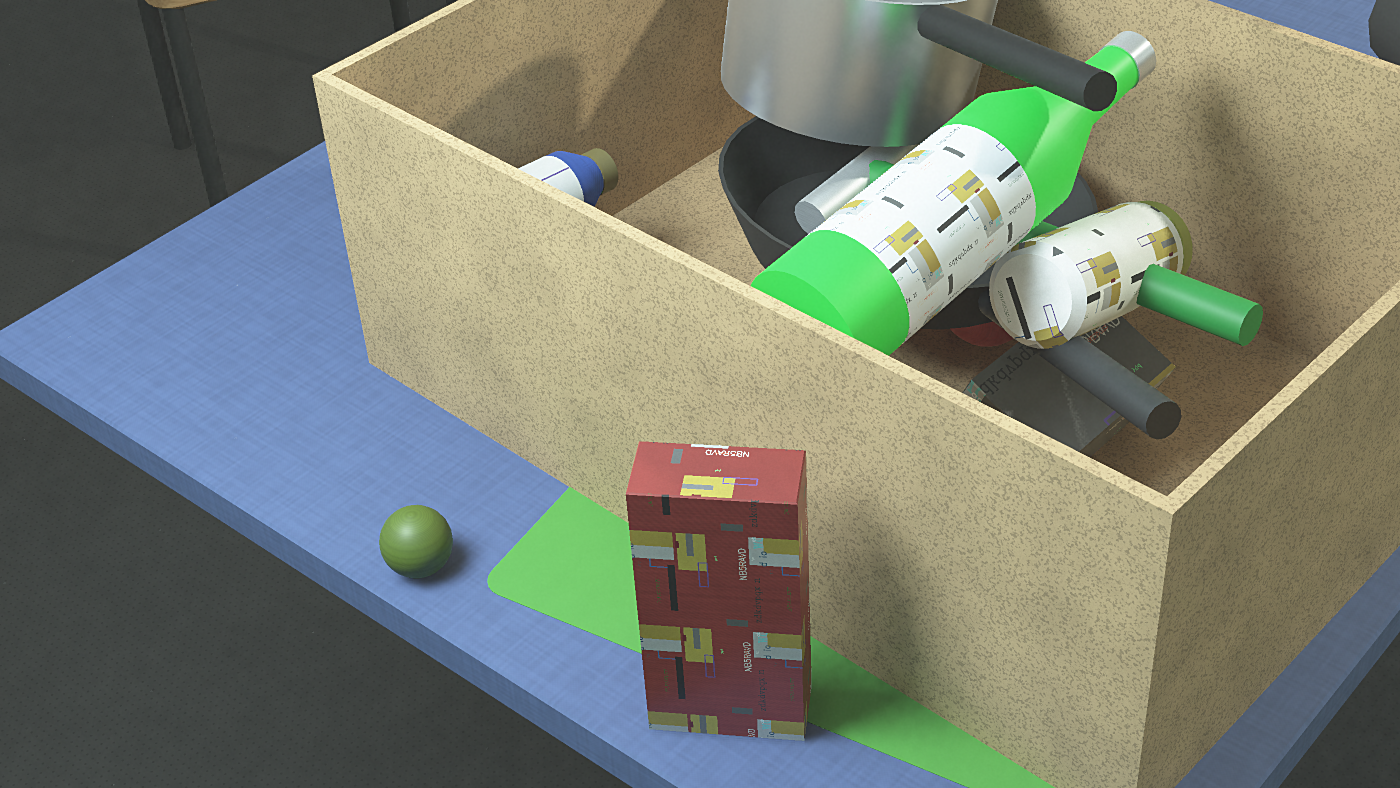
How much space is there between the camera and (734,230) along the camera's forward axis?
144.2 centimetres

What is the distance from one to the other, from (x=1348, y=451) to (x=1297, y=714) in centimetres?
15.0

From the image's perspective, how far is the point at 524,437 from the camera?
49.28 inches

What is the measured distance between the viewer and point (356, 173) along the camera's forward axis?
123.2 cm

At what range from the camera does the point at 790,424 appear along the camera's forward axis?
3.431 ft

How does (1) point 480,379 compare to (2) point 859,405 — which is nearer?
(2) point 859,405

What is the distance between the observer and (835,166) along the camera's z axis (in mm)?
1359

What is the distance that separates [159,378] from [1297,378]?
2.480 ft

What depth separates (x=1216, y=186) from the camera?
1.28 m

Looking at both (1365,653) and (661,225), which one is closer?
(1365,653)

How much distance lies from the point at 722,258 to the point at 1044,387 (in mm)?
320

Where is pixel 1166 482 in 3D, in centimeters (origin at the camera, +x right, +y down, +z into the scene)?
(28.0, 5.3, 121.5)

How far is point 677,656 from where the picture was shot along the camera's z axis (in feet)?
3.44

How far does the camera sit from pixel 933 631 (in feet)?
3.44

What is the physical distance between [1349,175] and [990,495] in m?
0.39

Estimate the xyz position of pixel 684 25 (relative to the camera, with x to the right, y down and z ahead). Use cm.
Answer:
(-1.1, -26.2, 143.5)

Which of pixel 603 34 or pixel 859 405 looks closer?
pixel 859 405

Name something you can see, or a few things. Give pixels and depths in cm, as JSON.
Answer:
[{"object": "box", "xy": [722, 587], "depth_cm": 101.0}, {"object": "bottle", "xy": [946, 209], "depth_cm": 105.7}]
